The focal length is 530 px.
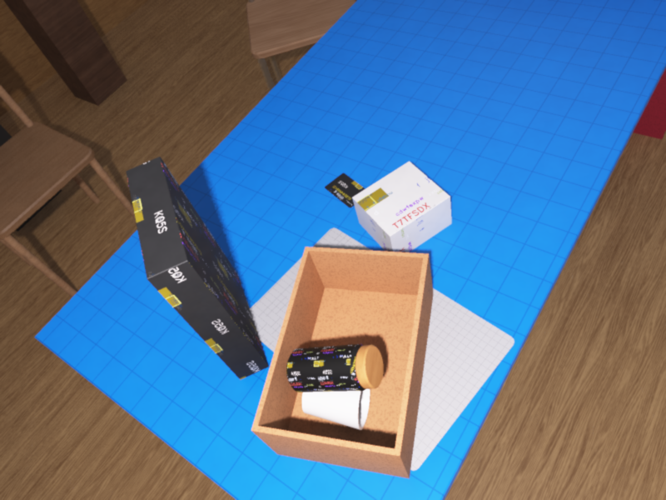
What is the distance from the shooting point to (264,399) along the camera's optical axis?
0.73 m

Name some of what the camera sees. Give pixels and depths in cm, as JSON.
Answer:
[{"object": "jar", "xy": [335, 368], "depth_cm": 70.7}, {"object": "box", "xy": [192, 268], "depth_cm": 65.1}, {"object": "cup", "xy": [339, 407], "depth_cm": 75.5}]

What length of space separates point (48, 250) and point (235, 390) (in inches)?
70.63

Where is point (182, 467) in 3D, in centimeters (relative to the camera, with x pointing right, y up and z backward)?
(-45.8, -66.4, -161.8)

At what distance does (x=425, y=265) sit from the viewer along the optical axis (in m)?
0.80

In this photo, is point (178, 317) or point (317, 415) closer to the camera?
point (317, 415)

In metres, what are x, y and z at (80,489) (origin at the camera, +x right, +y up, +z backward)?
(-0.784, -0.743, -1.648)

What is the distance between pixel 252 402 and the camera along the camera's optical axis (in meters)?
0.86

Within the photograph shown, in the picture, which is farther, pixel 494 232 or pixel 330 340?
pixel 494 232

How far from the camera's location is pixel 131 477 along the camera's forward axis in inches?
64.40

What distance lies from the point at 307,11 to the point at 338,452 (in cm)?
185.5

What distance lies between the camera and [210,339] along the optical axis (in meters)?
0.77

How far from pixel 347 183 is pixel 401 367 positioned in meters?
0.42

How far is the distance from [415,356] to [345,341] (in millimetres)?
176

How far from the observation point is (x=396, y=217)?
36.07 inches

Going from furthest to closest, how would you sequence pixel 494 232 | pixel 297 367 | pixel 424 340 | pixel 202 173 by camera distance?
1. pixel 202 173
2. pixel 494 232
3. pixel 424 340
4. pixel 297 367

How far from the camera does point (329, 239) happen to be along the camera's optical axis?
1019 millimetres

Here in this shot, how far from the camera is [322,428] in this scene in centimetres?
80.7
